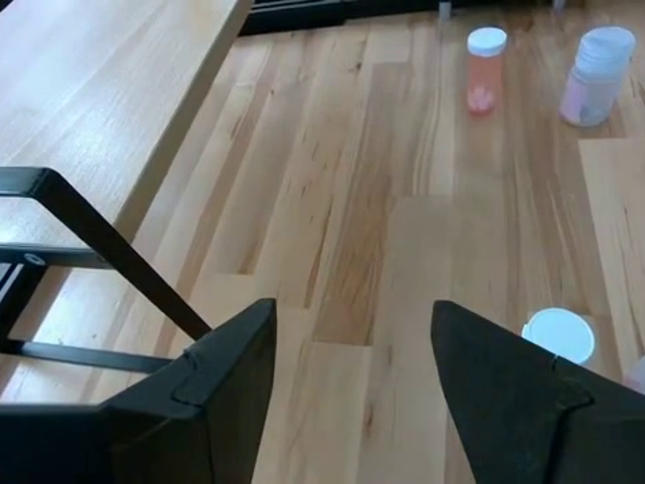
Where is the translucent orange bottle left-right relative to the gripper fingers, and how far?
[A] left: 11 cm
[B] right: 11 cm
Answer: B
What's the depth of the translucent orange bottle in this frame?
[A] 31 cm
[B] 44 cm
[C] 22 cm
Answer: A
